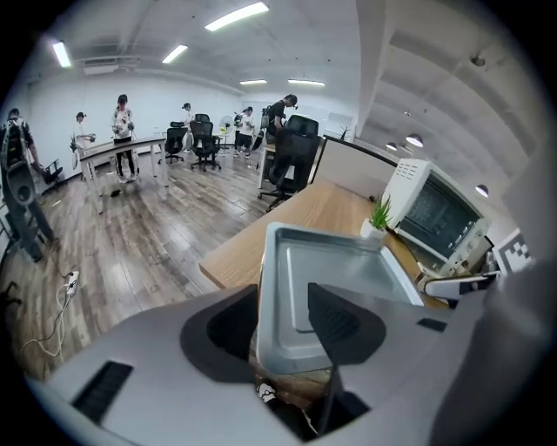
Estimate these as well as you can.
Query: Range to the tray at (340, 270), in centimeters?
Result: 17.8
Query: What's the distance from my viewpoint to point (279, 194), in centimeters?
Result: 172.8
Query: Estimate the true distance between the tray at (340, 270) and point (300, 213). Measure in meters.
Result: 0.199
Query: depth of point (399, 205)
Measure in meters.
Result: 0.354
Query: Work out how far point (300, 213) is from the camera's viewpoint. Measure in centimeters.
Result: 35.1
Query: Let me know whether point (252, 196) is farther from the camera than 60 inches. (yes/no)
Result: Yes.
